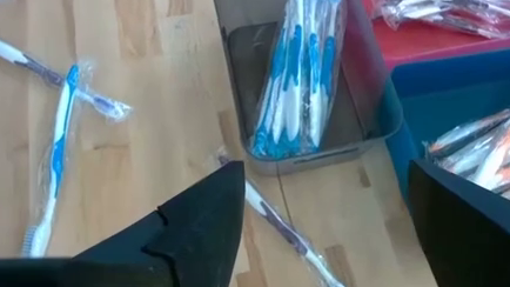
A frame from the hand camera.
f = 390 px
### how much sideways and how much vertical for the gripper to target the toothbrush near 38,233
Slide 9.2 inches left and 6.0 inches down.

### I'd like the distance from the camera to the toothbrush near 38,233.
Close to 12.7 inches.

